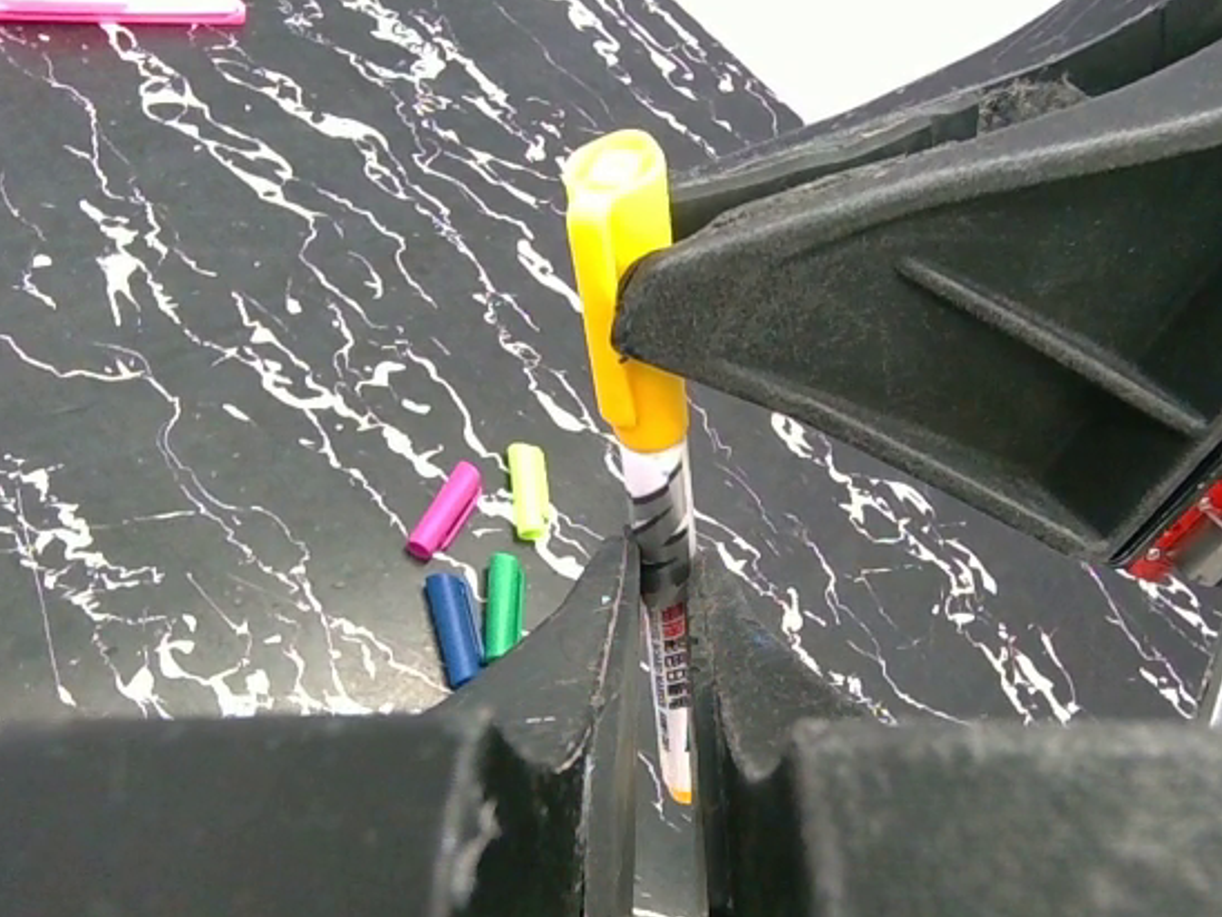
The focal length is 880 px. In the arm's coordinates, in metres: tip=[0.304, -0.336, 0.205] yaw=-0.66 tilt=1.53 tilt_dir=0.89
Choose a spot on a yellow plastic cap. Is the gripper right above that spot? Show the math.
Yellow plastic cap: pixel (623, 253)
Spot straight below the gripper: (664, 569)
Error right in the picture: about -0.031 m
Error up in the picture: about 0.007 m
Picture right, in the arm's axes = (cos(yaw), sin(yaw)) = (cos(-0.66), sin(-0.66)) = (0.790, -0.613)
Picture up, in the arm's axes = (-sin(yaw), cos(yaw)) = (0.613, 0.790)
Move = error right * picture right + error up * picture up = -0.031 * (0.790, -0.613) + 0.007 * (0.613, 0.790) = (-0.020, 0.025) m
Target = tip + move = (0.304, -0.336) + (-0.020, 0.025) = (0.284, -0.311) m
Length of the move = sqrt((-0.020)^2 + 0.025^2) = 0.032 m
Lined up (within 0.02 m)? 0.032 >= 0.02, so no
